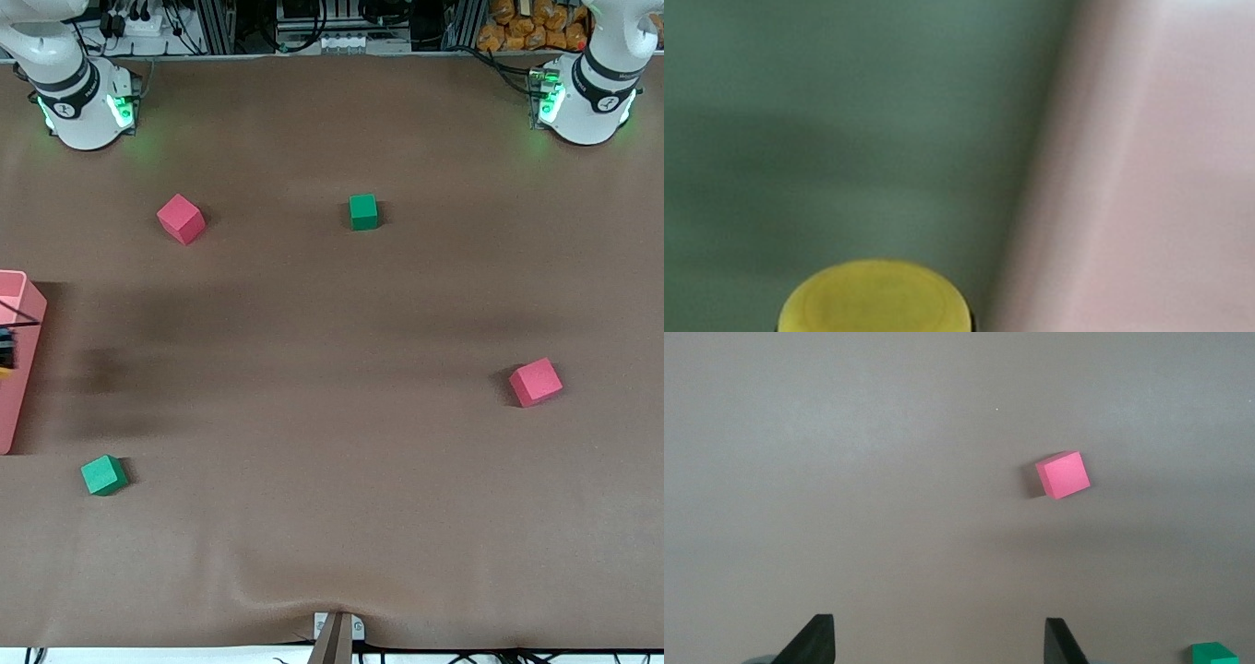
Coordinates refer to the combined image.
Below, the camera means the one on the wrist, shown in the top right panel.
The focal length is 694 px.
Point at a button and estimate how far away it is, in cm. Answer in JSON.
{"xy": [875, 331], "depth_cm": 13.0}
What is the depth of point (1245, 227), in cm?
35.0
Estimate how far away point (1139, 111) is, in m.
0.34
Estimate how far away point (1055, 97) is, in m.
0.34
